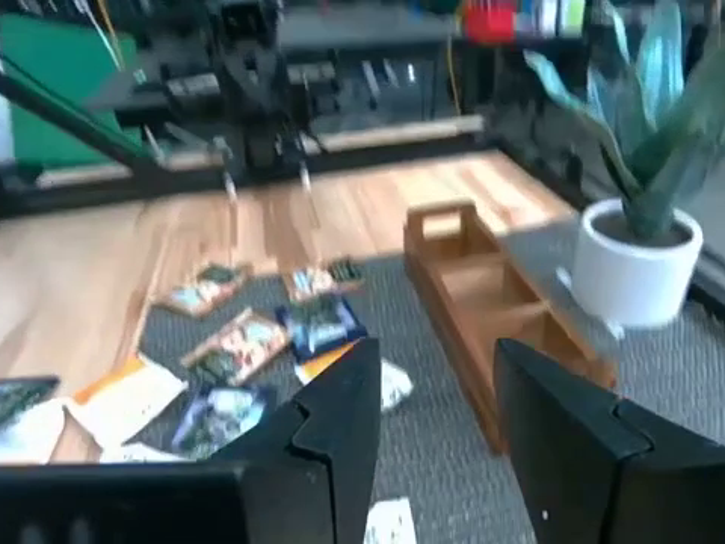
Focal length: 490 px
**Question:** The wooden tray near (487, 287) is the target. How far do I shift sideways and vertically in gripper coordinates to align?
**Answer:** It's 7.0 centimetres right and 11.3 centimetres down.

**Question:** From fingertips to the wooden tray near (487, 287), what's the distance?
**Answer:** 34.2 centimetres, roughly.

